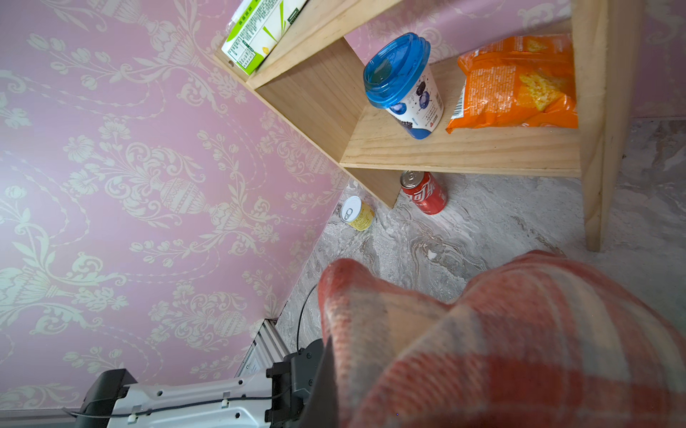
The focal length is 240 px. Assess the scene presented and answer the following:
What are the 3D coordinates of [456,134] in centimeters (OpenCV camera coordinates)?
(16.1, -9.9, 34.1)

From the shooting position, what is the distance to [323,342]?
1.061ft

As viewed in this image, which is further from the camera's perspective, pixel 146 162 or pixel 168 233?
pixel 168 233

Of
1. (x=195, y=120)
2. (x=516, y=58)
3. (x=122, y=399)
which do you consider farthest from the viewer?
(x=195, y=120)

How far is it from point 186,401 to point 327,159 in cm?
66.8

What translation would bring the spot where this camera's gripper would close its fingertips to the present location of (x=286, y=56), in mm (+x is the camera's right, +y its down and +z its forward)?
(-65, -215, 181)

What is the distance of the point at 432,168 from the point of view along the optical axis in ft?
1.144

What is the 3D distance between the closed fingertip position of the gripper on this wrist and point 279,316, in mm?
796

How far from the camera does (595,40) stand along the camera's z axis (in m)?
0.135

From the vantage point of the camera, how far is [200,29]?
1.791ft

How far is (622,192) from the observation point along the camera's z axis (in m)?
0.362

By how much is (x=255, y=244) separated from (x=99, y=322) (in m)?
0.376

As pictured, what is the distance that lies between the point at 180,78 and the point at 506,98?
63.4 centimetres

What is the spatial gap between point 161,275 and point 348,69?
643 millimetres

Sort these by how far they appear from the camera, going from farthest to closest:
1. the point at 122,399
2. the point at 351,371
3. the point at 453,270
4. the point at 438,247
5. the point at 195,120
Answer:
the point at 195,120, the point at 438,247, the point at 453,270, the point at 122,399, the point at 351,371

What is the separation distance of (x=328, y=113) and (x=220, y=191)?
1.218 feet

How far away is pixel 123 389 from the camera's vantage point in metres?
0.293

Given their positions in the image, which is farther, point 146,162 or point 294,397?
point 146,162

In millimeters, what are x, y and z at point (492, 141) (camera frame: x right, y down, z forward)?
(187, -81, 300)

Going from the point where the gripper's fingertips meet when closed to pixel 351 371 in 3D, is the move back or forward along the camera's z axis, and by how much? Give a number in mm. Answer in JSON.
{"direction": "back", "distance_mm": 22}

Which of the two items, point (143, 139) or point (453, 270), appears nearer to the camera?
point (453, 270)

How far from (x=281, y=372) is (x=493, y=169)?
1.269 feet

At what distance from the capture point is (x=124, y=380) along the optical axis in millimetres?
300

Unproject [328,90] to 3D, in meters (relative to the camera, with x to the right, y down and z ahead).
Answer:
(-0.028, -0.216, 0.467)

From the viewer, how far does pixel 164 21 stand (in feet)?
1.663

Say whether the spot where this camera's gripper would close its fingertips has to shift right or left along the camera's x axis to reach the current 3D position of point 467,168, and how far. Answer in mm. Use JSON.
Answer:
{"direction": "right", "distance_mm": 161}

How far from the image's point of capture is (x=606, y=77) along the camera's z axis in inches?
5.91
